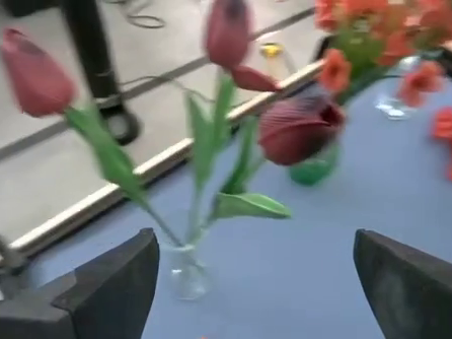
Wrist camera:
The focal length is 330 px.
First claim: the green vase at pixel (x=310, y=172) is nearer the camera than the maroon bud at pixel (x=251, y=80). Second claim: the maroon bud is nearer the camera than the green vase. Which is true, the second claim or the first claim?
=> The second claim.
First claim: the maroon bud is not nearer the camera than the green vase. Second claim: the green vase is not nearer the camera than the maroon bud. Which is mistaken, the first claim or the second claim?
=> The first claim.
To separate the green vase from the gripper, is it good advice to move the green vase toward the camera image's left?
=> No.
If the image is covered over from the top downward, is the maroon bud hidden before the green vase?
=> Yes.
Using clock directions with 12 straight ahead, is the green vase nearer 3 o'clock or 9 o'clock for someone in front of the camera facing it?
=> 9 o'clock.
